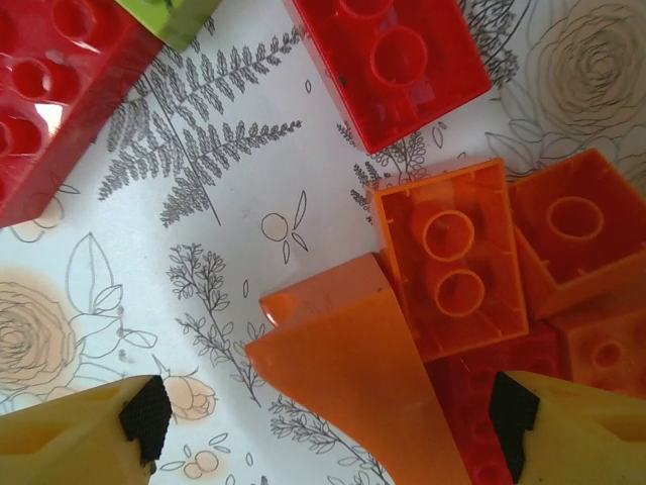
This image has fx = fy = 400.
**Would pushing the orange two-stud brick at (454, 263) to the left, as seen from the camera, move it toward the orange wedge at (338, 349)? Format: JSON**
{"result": "yes"}

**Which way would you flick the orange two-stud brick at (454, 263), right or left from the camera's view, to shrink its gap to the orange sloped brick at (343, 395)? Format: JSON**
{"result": "left"}

